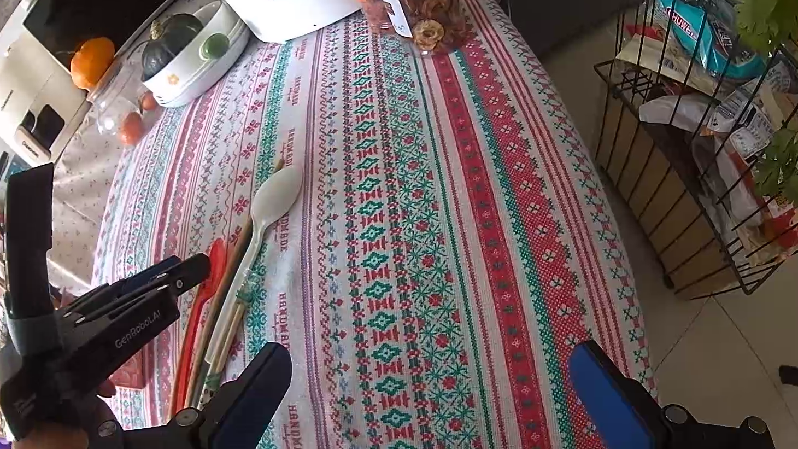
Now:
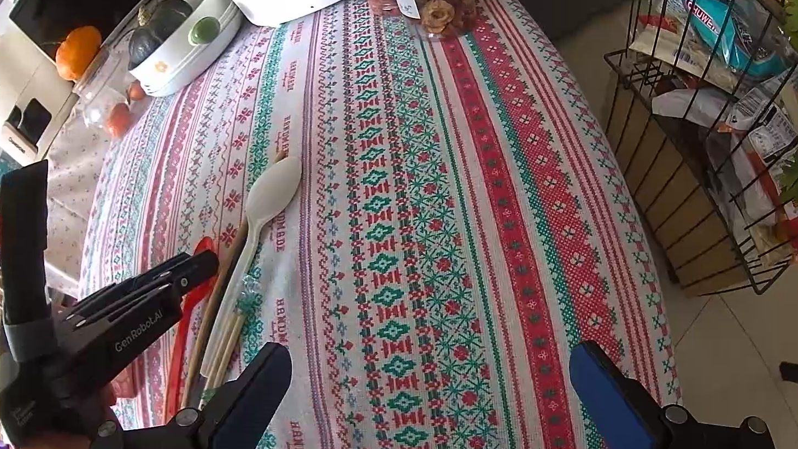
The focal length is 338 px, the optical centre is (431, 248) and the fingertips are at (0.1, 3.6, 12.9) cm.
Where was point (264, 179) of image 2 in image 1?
[268, 185]
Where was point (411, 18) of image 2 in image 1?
[404, 37]
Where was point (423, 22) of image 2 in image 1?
[415, 40]
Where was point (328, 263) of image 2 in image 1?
[326, 261]
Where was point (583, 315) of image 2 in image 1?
[553, 306]
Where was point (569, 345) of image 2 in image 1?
[540, 334]
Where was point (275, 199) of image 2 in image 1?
[278, 204]
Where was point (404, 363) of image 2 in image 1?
[391, 350]
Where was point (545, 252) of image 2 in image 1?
[519, 249]
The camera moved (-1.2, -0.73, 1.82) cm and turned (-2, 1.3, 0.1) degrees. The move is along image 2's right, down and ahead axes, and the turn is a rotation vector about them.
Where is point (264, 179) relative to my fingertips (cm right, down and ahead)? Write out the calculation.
Match in image 1: (268, 185)
Lens distortion: too large to triangulate
Estimated depth ≈ 19.9 cm
Right of the camera ≈ -11.0 cm
Down from the camera ≈ -4.5 cm
From the fingertips = (right, down, depth) - fingertips = (-11.0, -4.5, 19.9) - (0.1, 3.6, 12.9) = (-11.1, -8.1, 7.0) cm
If I closed now, would that point be between the fingertips? no
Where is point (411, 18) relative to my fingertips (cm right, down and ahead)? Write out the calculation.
Match in image 1: (404, 37)
Lens distortion: large, but it has little effect on this depth
Without the rotation = (404, 37) rotated by (2, -1.3, -0.1) degrees = (395, 20)
Shift in x = 395 - 411 = -16 px
Pixels from centre = 395 - 431 = -36 px
Depth = (focal length · move right - pixels from centre · move ahead) / shift = (338 · (-1.2) - (-36) · 1.82) / (-16) = (-405.6 - (-65.52)) / (-16) = -340.08 / (-16) = 21.3 cm
Right of the camera ≈ -1.5 cm
Down from the camera ≈ -17.5 cm
From the fingertips = (right, down, depth) - fingertips = (-1.5, -17.5, 21.3) - (0.1, 3.6, 12.9) = (-1.6, -21.1, 8.4) cm
If I closed now, would that point be between the fingertips? no
